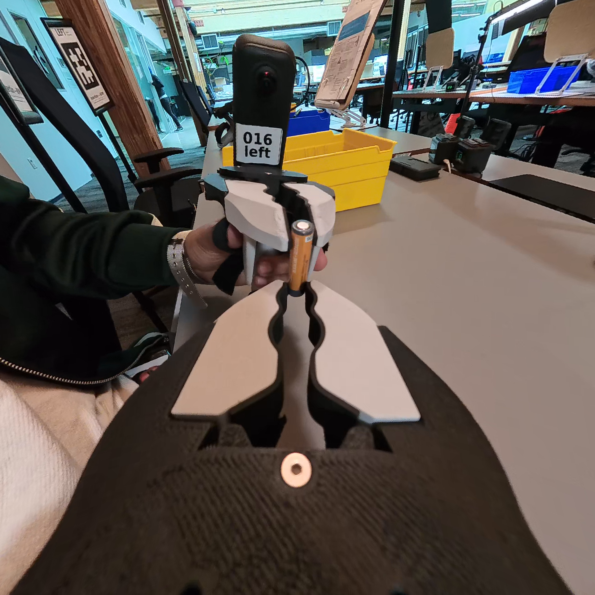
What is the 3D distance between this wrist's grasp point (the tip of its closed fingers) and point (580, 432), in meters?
0.213

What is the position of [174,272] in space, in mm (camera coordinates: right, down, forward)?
(-130, -26, 264)

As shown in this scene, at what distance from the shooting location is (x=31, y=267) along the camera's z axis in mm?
270

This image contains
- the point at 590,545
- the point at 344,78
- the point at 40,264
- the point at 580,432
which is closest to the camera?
the point at 590,545

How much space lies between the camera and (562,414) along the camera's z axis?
0.175 m

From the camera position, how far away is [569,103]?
125.0 cm

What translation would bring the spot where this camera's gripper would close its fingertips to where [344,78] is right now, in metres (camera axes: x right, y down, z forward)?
(0.187, -0.856, 0.840)

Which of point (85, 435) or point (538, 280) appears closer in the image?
point (85, 435)

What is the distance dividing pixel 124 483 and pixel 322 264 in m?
0.183

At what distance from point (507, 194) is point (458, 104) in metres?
2.140

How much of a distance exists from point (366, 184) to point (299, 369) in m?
0.367

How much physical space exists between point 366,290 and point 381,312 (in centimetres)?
3.9

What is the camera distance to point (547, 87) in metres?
1.448

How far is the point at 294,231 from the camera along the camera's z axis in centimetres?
11.3

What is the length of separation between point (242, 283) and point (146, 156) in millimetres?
1371

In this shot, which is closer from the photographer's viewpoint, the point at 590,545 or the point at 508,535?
the point at 508,535

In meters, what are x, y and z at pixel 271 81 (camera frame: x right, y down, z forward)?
(-0.019, -0.158, 0.184)

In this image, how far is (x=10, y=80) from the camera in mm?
544

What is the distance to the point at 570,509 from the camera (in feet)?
0.456

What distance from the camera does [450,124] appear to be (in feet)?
10.555

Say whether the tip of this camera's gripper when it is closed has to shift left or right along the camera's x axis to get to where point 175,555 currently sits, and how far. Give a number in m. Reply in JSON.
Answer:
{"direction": "left", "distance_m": 0.019}

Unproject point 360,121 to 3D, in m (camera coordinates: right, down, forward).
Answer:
(0.278, -0.780, 1.106)

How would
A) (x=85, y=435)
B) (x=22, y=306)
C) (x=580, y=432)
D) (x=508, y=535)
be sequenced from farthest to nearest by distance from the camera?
(x=22, y=306) → (x=85, y=435) → (x=580, y=432) → (x=508, y=535)

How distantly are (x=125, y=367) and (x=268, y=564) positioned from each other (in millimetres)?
335

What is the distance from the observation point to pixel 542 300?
0.257 m

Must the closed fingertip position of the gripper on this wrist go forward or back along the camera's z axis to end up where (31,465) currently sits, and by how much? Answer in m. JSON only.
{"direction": "forward", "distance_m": 0.025}

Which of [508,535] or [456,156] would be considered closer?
[508,535]
